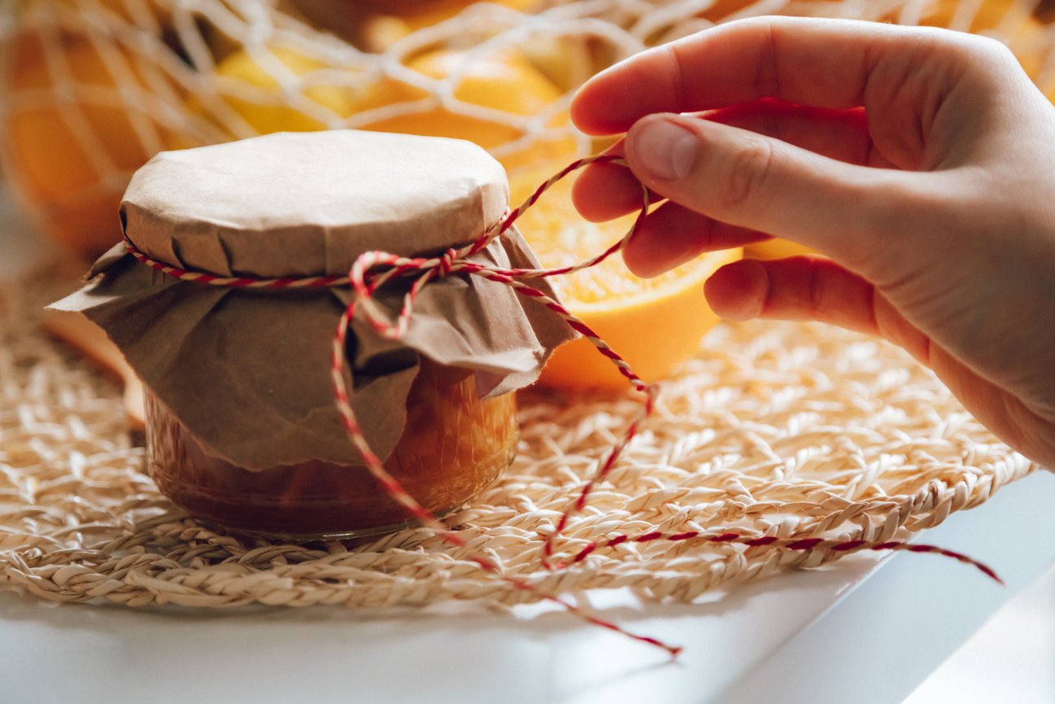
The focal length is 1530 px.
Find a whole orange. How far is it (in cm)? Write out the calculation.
Location: (475, 94)
Edge pixels: (376, 85), (565, 124)
Apparent size = √((565 - 376)² + (124 - 85)²) = 193 px
Real size ≈ 5.4 cm
Depth = focal length × real size / apparent size = 1530 × 5.4 / 193 = 42.8 cm
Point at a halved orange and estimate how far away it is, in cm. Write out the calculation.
Location: (614, 294)
Edge pixels: (512, 180), (677, 363)
Apparent size = √((677 - 512)² + (363 - 180)²) = 246 px
Real size ≈ 6.1 cm
Depth = focal length × real size / apparent size = 1530 × 6.1 / 246 = 37.9 cm
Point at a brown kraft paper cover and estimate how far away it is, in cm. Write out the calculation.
Location: (289, 333)
Edge pixels: (57, 308), (534, 265)
Apparent size = √((534 - 57)² + (308 - 265)²) = 479 px
Real size ≈ 9.1 cm
Depth = focal length × real size / apparent size = 1530 × 9.1 / 479 = 29.1 cm
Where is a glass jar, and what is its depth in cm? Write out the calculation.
Location: (345, 491)
Edge pixels: (164, 494), (516, 440)
Apparent size = √((516 - 164)² + (494 - 440)²) = 356 px
Real size ≈ 7.2 cm
Depth = focal length × real size / apparent size = 1530 × 7.2 / 356 = 30.9 cm
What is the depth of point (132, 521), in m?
0.33
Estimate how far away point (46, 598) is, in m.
0.31
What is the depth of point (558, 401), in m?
0.39
